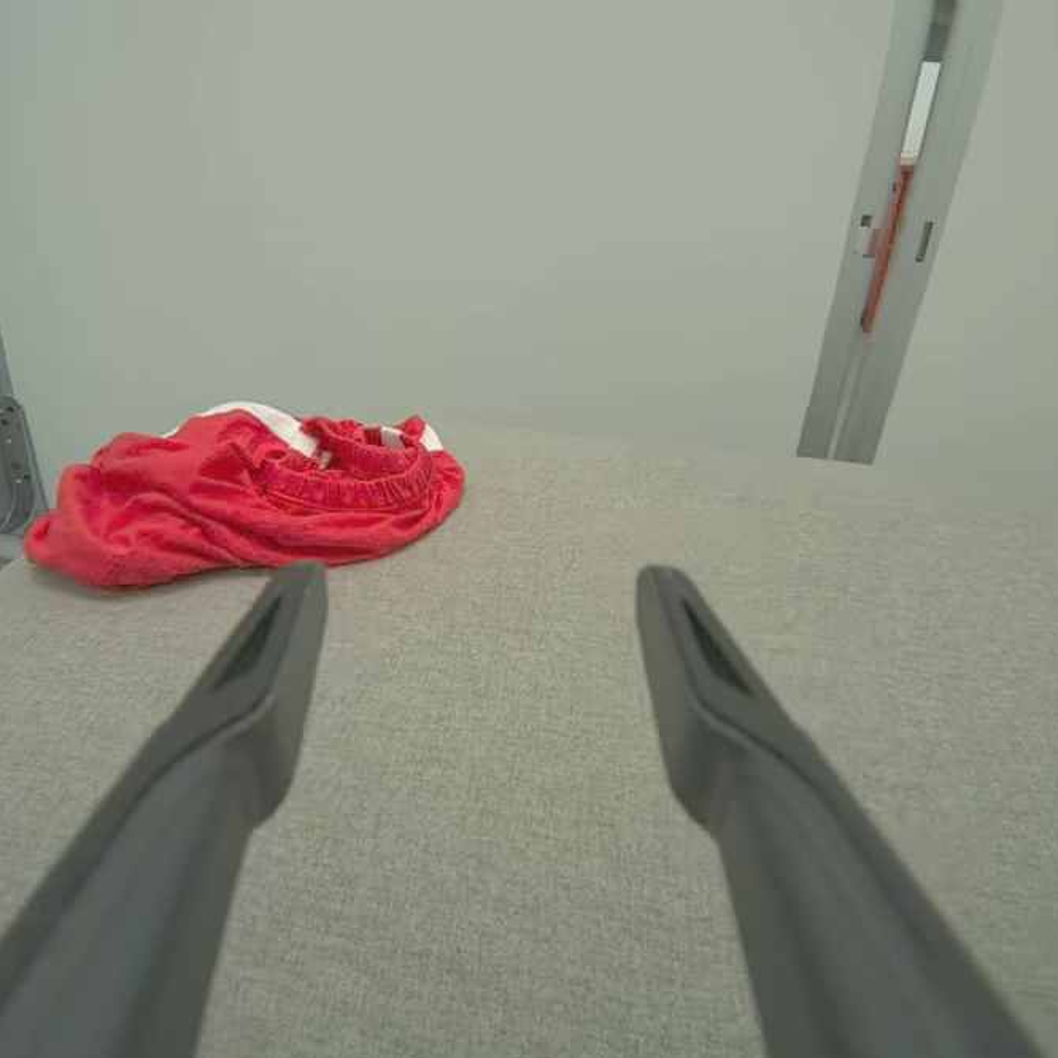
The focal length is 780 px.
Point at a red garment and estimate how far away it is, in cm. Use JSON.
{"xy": [205, 498], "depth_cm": 37.1}
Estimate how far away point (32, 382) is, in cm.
101.5
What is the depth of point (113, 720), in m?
0.290
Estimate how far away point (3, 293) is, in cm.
96.0
